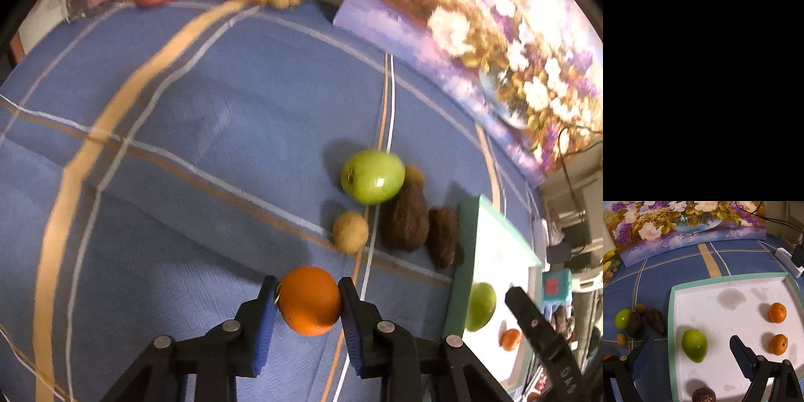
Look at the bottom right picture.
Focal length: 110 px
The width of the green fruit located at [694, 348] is 38 mm.
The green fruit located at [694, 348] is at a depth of 138 mm.
